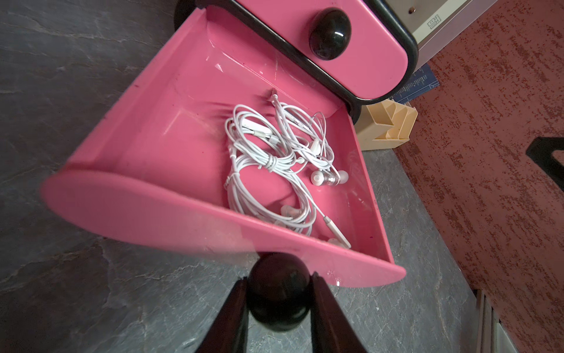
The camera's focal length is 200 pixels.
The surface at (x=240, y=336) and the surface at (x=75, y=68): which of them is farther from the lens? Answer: The surface at (x=75, y=68) is the farther one.
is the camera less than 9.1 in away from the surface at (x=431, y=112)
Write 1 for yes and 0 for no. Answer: 0
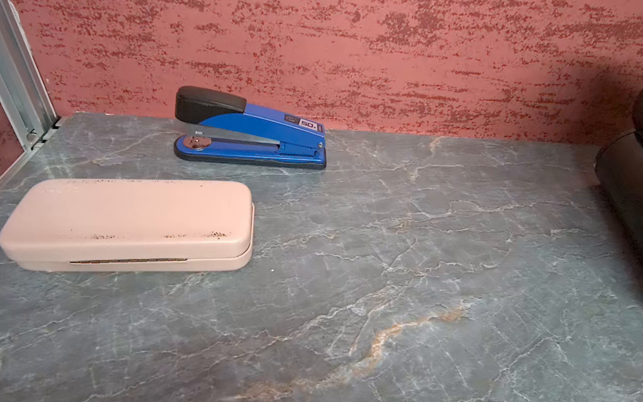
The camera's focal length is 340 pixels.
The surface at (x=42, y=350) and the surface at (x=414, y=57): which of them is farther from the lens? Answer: The surface at (x=414, y=57) is the farther one.
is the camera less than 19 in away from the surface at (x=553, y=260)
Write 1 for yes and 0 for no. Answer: 1
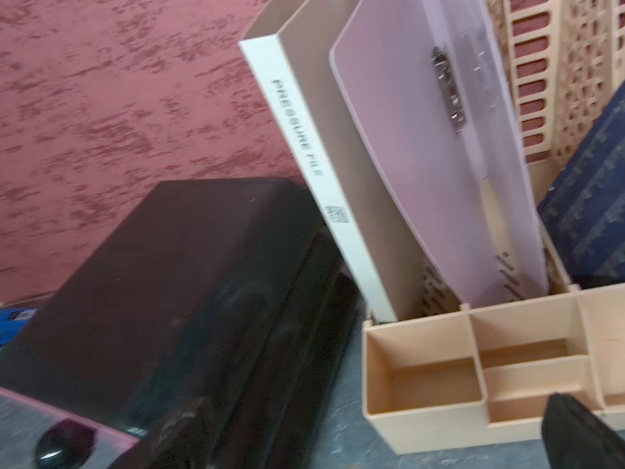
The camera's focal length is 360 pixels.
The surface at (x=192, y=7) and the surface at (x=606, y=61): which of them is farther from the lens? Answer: The surface at (x=192, y=7) is the farther one.
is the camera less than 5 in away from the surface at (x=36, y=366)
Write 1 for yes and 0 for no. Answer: 0
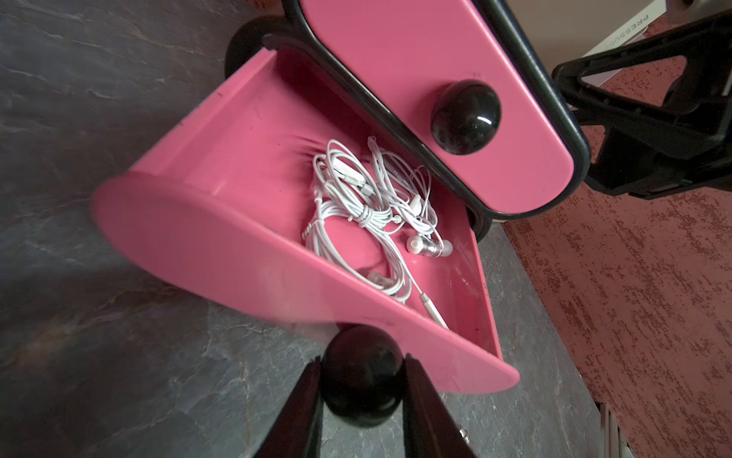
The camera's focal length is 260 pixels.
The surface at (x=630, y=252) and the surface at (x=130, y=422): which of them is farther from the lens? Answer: The surface at (x=630, y=252) is the farther one.
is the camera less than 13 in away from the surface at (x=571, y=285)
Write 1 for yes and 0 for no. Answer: 0
